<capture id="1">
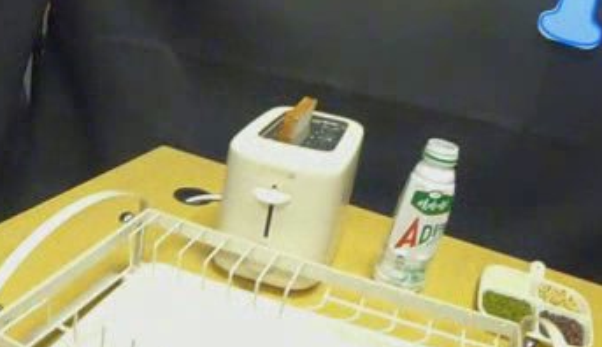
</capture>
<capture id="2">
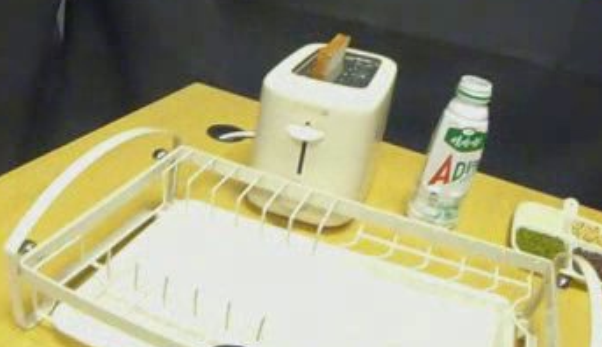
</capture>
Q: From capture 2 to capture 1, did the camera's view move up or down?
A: Up.
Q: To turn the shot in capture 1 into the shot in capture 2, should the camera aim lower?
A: Yes.
